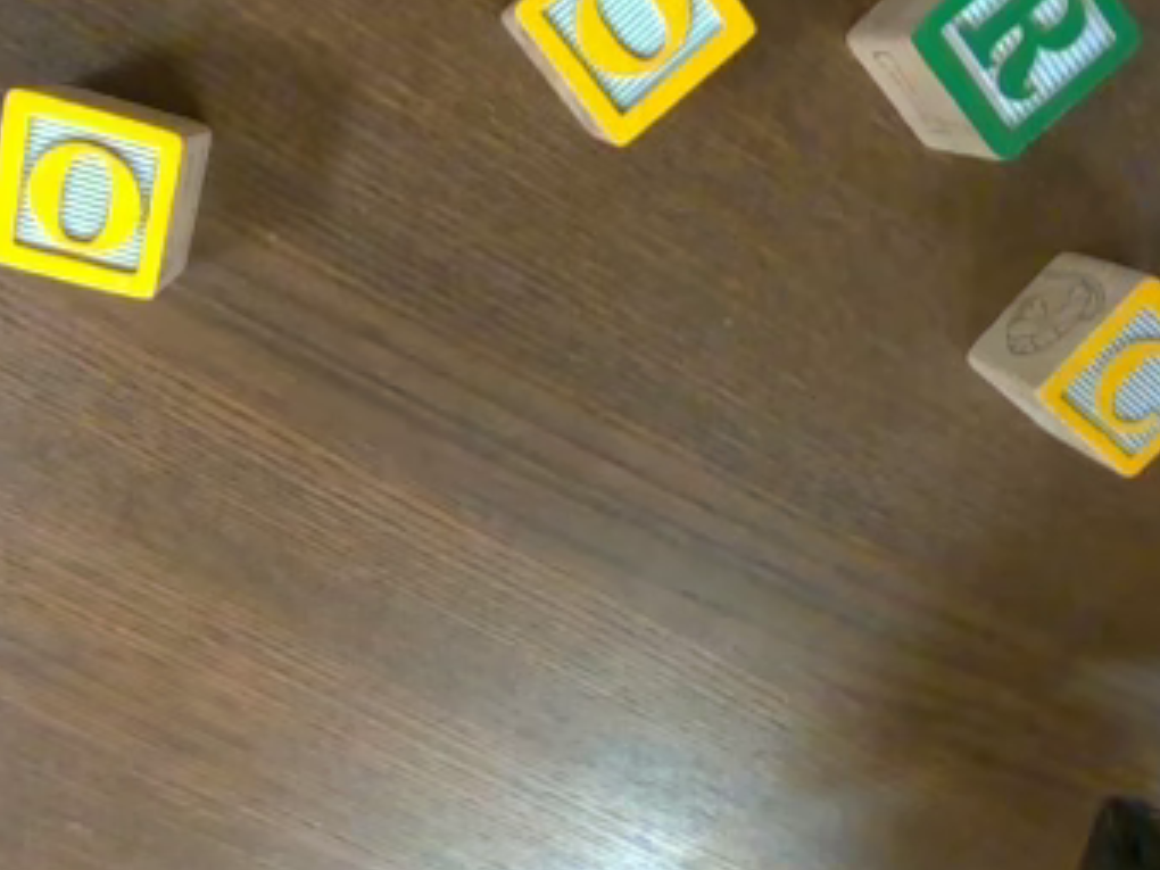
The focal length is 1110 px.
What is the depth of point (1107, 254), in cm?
23.2
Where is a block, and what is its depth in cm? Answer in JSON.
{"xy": [632, 22], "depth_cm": 18.4}
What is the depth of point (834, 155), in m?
0.223
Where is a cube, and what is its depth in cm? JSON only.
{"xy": [100, 158], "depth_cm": 18.9}
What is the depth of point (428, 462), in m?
0.243
